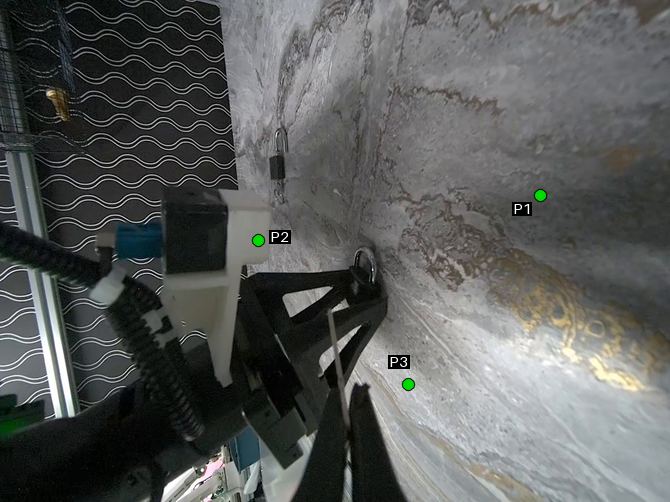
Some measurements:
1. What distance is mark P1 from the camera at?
102 millimeters
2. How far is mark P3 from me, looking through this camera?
190 millimeters
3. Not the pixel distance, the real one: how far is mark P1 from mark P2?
117 millimeters
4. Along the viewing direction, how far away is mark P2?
130 millimeters
